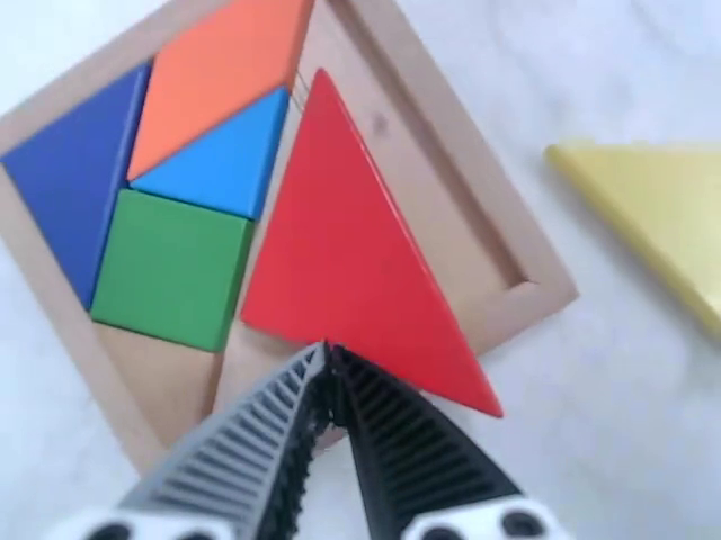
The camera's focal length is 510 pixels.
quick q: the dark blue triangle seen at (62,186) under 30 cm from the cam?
Yep

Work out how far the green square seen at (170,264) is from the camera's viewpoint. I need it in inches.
5.4 in

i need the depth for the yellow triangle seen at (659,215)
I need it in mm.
126 mm

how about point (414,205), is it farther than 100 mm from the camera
Yep

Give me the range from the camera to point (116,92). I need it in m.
0.140 m

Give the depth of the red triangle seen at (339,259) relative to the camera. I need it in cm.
13.4 cm

